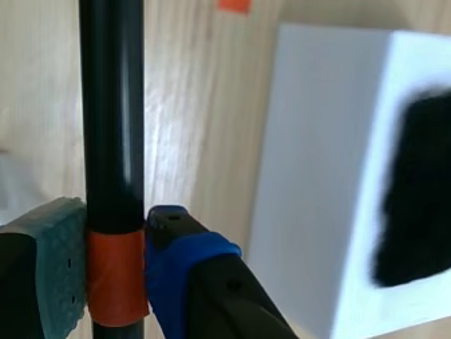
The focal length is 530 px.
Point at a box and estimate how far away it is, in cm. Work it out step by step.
Position in the image: (343, 83)
Endpoints: (367, 337), (411, 32)
Span in pixels = √((411 − 367)² + (337 − 32)²) = 308 px
True span ≈ 15.1 cm
Distance from the camera = focal length × true span / span in pixels = 530 × 15.1 / 308 = 26.0 cm
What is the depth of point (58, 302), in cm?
11.0
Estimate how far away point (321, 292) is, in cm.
26.4
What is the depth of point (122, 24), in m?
0.102
